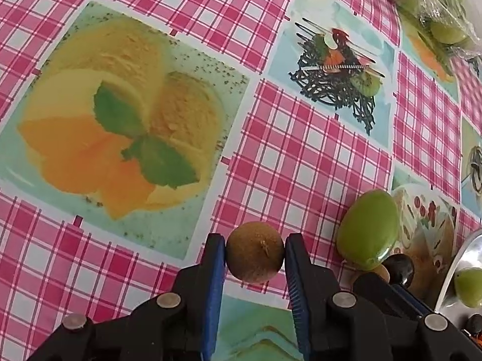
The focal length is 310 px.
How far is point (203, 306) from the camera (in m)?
0.074
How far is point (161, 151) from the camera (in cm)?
15.4
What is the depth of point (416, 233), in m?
0.227
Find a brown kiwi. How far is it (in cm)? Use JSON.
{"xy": [255, 260], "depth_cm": 11.4}
